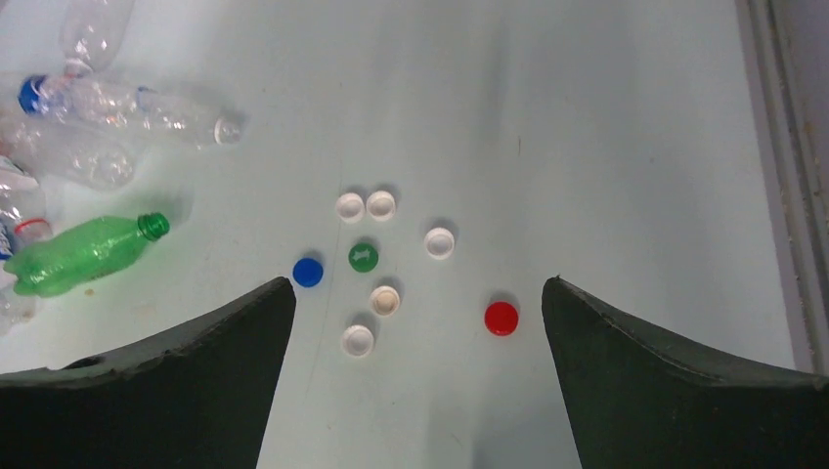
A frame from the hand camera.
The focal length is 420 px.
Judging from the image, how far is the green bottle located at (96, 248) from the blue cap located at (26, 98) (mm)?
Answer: 266 millimeters
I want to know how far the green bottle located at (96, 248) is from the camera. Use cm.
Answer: 43.7 centimeters
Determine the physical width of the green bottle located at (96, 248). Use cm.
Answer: 5.9 centimeters
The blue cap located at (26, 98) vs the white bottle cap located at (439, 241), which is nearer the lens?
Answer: The white bottle cap
